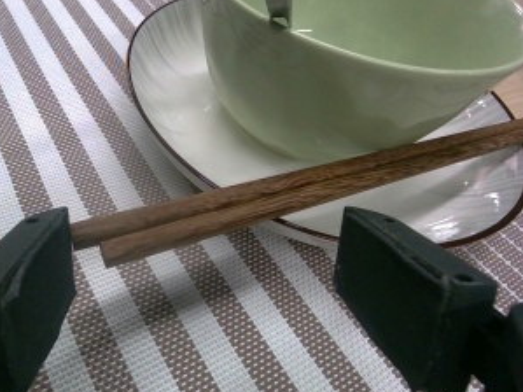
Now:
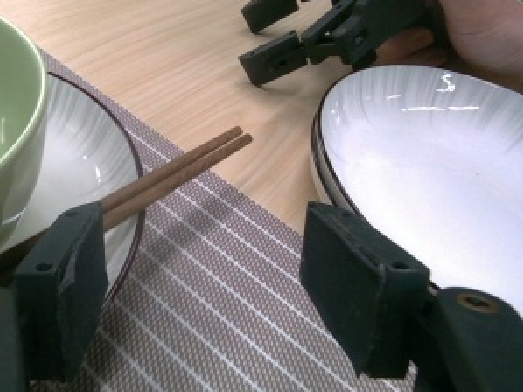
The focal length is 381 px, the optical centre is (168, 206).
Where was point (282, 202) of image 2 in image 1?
out of view
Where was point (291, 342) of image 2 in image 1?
out of view
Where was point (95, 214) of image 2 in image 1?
on the gripper
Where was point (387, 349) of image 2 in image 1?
on the gripper
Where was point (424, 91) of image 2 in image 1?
out of view
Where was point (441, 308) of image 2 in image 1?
on the gripper
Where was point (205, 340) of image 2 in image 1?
out of view
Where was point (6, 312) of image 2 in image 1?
on the gripper
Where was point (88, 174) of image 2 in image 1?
hidden
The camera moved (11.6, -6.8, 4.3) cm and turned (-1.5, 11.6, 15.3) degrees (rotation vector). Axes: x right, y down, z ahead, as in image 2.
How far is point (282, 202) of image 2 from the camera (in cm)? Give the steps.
Same point in image 1: out of view, so can't triangulate
Depth by eye ≈ 20.3 cm
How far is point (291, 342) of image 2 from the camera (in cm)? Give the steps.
Same point in image 1: out of view, so can't triangulate
Depth by eye ≈ 15.6 cm
